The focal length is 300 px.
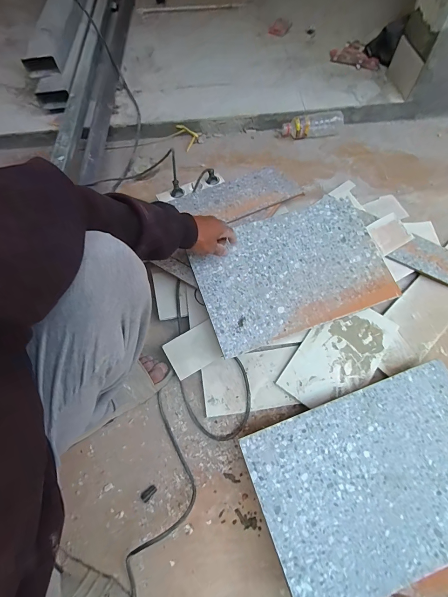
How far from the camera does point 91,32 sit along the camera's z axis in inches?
41.01

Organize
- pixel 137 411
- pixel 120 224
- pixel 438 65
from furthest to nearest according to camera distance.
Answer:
pixel 438 65 > pixel 137 411 > pixel 120 224

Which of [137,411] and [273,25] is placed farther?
[273,25]

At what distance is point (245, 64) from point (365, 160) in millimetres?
527

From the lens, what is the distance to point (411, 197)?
0.797 metres

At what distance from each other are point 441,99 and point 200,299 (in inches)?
37.06

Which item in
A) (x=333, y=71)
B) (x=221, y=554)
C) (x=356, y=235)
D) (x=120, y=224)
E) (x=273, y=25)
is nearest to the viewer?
(x=120, y=224)

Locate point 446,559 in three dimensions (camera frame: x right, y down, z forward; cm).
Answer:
(31.8, 37.4, 42.6)

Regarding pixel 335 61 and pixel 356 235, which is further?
pixel 335 61

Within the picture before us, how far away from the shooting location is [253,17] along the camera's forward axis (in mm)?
1127

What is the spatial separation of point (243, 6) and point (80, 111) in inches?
34.10

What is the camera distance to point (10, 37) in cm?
113.8

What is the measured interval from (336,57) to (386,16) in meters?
0.448

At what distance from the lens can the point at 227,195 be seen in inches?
28.89

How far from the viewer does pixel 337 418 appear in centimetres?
50.2

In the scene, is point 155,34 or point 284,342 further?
point 155,34

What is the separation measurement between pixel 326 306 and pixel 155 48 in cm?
118.7

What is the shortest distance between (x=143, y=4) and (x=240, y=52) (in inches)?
22.67

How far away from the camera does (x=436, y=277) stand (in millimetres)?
648

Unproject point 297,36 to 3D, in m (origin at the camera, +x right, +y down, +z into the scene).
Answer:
(0.267, -0.955, 1.085)

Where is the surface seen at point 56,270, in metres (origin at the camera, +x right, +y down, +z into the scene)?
(-0.134, -0.022, 0.238)

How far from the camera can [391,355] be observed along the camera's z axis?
583 millimetres

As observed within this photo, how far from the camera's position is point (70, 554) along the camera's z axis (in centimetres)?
48.1
